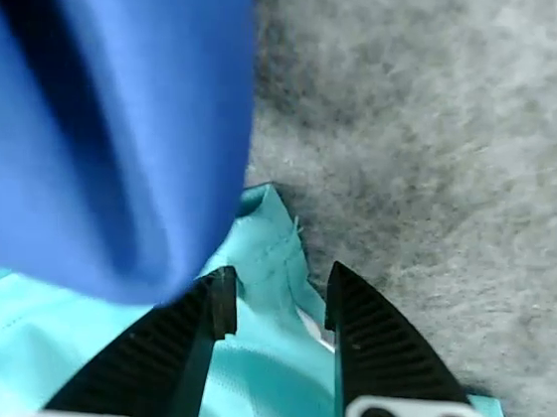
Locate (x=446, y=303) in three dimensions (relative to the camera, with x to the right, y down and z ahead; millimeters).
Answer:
(52, 29, 144)

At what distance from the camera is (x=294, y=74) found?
0.337ft

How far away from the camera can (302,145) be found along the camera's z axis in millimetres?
114

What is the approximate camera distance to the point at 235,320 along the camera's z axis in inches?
4.89

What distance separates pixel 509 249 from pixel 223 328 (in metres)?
0.081

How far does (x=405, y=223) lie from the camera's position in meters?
0.126

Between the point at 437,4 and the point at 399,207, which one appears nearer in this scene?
the point at 437,4

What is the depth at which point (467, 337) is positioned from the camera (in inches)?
6.01

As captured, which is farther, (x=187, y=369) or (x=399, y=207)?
(x=399, y=207)

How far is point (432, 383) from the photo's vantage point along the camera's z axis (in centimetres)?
8.5

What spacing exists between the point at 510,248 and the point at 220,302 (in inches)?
3.18

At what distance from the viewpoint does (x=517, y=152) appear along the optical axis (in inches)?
4.36

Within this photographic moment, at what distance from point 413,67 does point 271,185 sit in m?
0.045

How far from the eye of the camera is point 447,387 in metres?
0.084

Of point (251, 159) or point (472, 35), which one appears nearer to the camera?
point (472, 35)

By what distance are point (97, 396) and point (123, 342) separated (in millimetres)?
16

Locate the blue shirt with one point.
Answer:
(95, 123)

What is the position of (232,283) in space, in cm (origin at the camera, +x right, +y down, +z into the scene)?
(-1.3, 2.1, 12.6)
